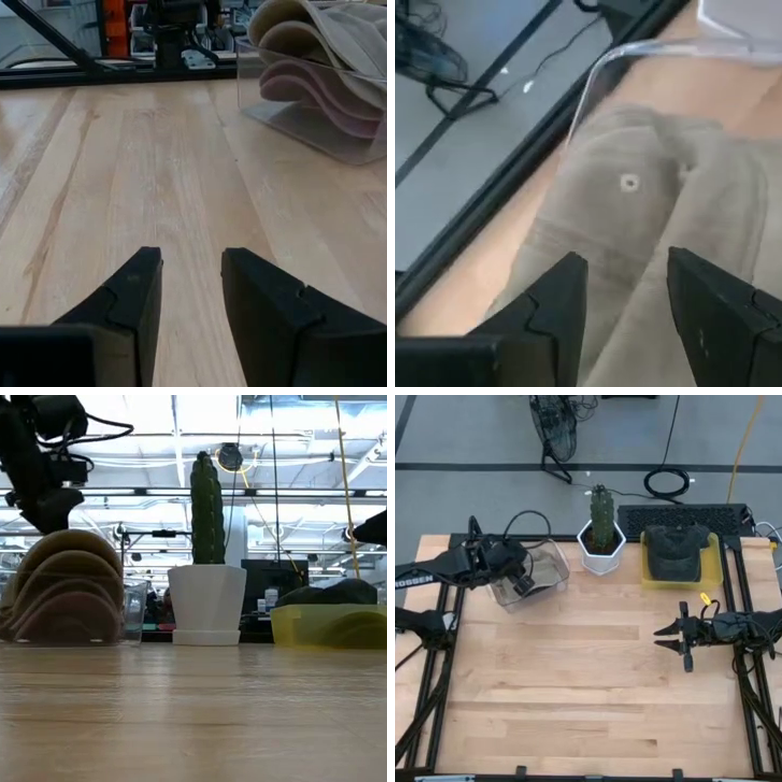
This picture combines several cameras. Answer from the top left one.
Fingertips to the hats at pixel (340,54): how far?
32.9cm

